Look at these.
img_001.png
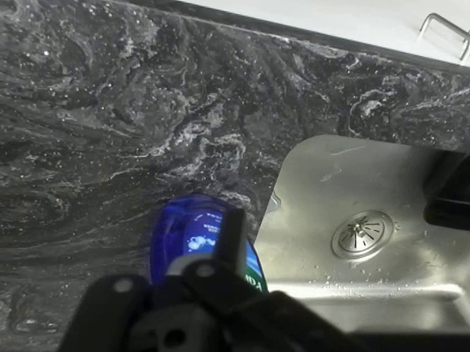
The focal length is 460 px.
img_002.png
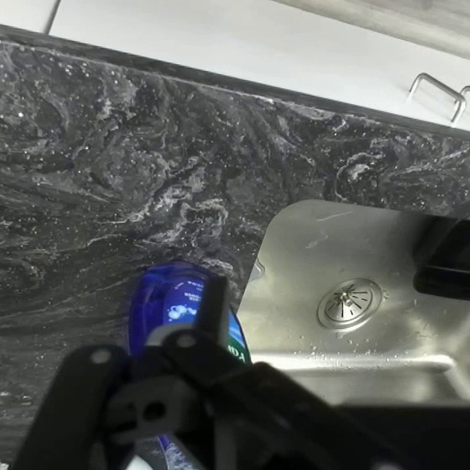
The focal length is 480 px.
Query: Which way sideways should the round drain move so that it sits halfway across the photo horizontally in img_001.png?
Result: Left
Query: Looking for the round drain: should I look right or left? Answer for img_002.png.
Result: Right
